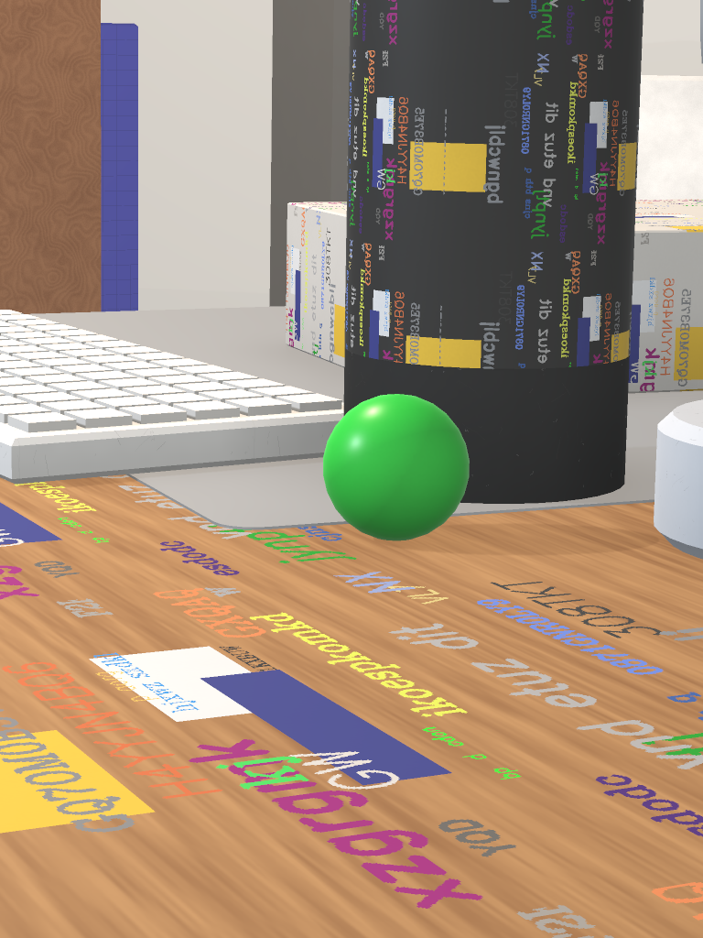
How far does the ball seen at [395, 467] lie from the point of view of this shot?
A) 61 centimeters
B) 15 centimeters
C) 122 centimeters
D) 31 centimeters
A
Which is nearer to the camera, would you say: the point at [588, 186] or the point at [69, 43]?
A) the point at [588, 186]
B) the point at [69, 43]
A
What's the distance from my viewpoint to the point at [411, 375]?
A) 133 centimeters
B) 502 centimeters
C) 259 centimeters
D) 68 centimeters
D
